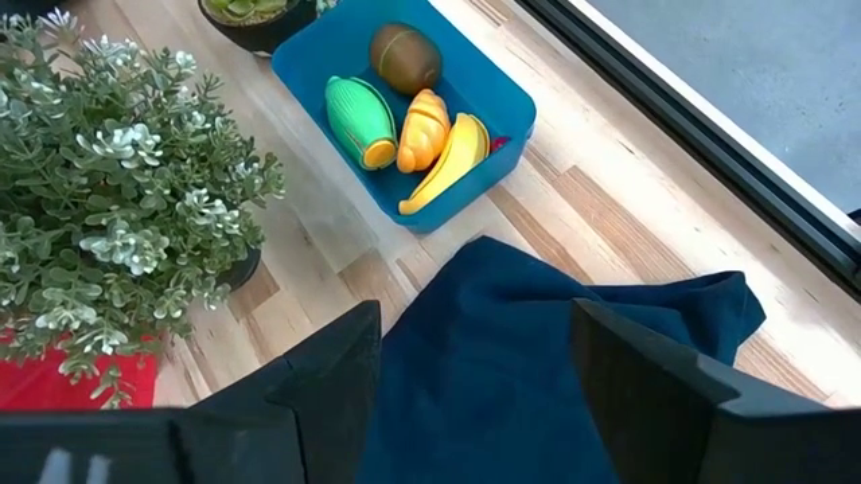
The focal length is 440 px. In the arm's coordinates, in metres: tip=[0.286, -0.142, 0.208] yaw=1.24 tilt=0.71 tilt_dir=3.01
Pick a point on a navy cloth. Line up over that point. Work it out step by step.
Navy cloth: pixel (482, 421)
Where the gripper would land: (503, 365)
Offset right in the image ~ -0.017 m
Offset up in the image ~ -0.037 m
Image right, in the arm's axes = (cos(yaw), sin(yaw)) = (cos(1.24), sin(1.24)) = (0.325, 0.946)
Image up, in the arm's axes = (-sin(yaw), cos(yaw)) = (-0.946, 0.325)
Move = offset right * image right + offset up * image up = -0.017 * (0.325, 0.946) + (-0.037) * (-0.946, 0.325) = (0.029, -0.028) m
Goal = tip + move = (0.286, -0.142) + (0.029, -0.028) = (0.315, -0.170) m
Length of the move = sqrt(0.029**2 + (-0.028)**2) = 0.040 m
Lined up already (within 0.02 m)? 0.040 >= 0.02, so no
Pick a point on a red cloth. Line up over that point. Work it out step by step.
Red cloth: pixel (36, 389)
Where the gripper would land: (503, 365)
Offset right in the image ~ -0.341 m
Offset up in the image ~ -0.017 m
Image right, in the arm's axes = (cos(yaw), sin(yaw)) = (cos(1.24), sin(1.24)) = (0.325, 0.946)
Image up, in the arm's axes = (-sin(yaw), cos(yaw)) = (-0.946, 0.325)
Move = offset right * image right + offset up * image up = -0.341 * (0.325, 0.946) + (-0.017) * (-0.946, 0.325) = (-0.095, -0.328) m
Goal = tip + move = (0.286, -0.142) + (-0.095, -0.328) = (0.191, -0.470) m
Length of the move = sqrt((-0.095)**2 + (-0.328)**2) = 0.341 m
Lined up already (within 0.02 m)? 0.341 >= 0.02, so no
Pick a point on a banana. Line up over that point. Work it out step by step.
Banana: pixel (467, 143)
Where the gripper would land: (503, 365)
Offset right in the image ~ -0.020 m
Offset up in the image ~ 0.164 m
Image right, in the arm's axes = (cos(yaw), sin(yaw)) = (cos(1.24), sin(1.24)) = (0.325, 0.946)
Image up, in the arm's axes = (-sin(yaw), cos(yaw)) = (-0.946, 0.325)
Move = offset right * image right + offset up * image up = -0.020 * (0.325, 0.946) + 0.164 * (-0.946, 0.325) = (-0.162, 0.034) m
Goal = tip + move = (0.286, -0.142) + (-0.162, 0.034) = (0.124, -0.108) m
Length of the move = sqrt((-0.162)**2 + 0.034**2) = 0.166 m
Lined up already (within 0.02 m)? 0.166 >= 0.02, so no
